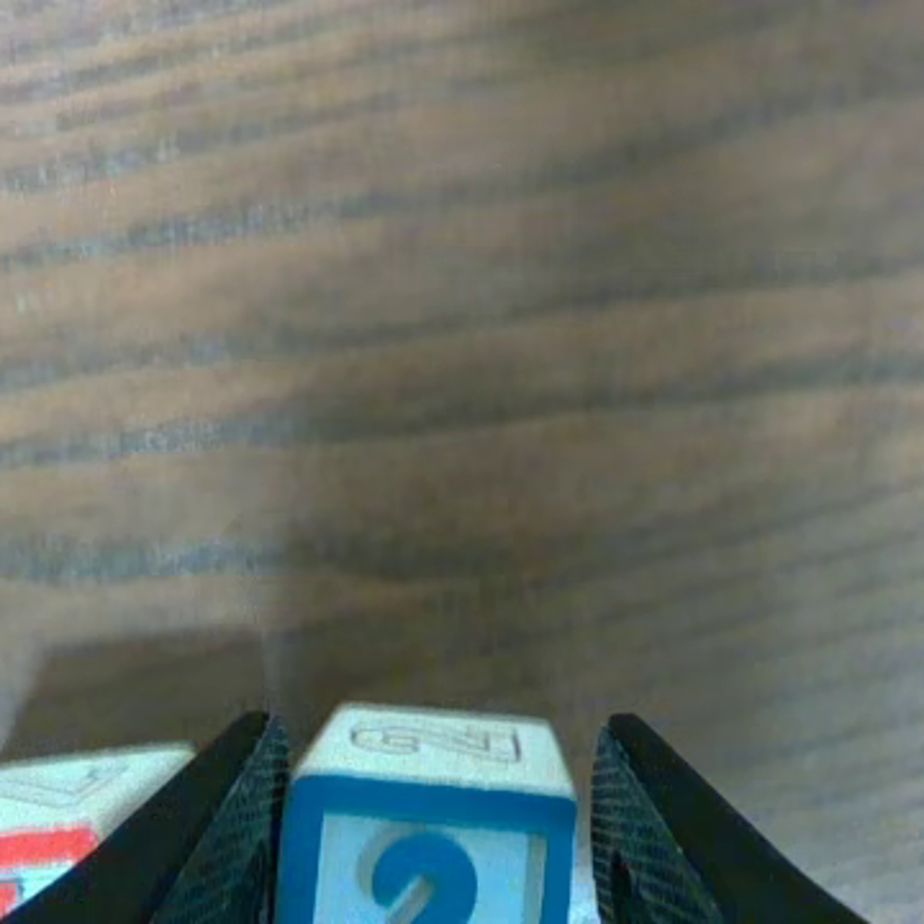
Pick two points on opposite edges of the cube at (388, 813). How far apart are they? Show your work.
Physical size ≈ 2.8 cm
Endpoints: (286, 813), (576, 813)
Size in the image = 576 − 286 = 290 px
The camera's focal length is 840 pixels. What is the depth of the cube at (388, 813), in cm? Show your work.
Distance from the camera = focal length × physical size ÷ size in the image = 840 × 2.8 ÷ 290 = 8.1 cm
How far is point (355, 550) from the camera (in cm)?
11.6
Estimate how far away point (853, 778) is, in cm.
11.1
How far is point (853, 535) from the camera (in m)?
0.11
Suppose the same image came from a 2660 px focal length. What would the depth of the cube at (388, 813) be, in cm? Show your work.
Distance from the camera = focal length × physical size ÷ size in the image = 2660 × 2.8 ÷ 290 = 25.7 cm
